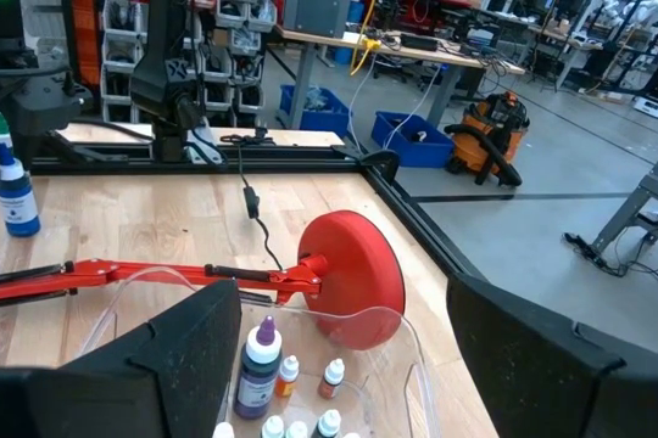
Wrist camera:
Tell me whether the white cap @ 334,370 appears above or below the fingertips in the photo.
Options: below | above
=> below
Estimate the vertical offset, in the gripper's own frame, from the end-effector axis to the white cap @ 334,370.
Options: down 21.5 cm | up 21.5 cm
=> down 21.5 cm
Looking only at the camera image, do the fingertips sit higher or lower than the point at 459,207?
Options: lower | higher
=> lower
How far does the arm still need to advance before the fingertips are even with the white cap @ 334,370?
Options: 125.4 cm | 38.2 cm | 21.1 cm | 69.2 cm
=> 21.1 cm
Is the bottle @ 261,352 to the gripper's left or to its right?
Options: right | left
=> left
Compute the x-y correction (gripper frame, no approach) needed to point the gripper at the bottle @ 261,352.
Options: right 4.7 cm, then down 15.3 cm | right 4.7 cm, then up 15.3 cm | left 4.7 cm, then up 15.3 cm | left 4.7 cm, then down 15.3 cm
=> left 4.7 cm, then down 15.3 cm
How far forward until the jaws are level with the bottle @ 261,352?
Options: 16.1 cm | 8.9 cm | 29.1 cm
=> 16.1 cm
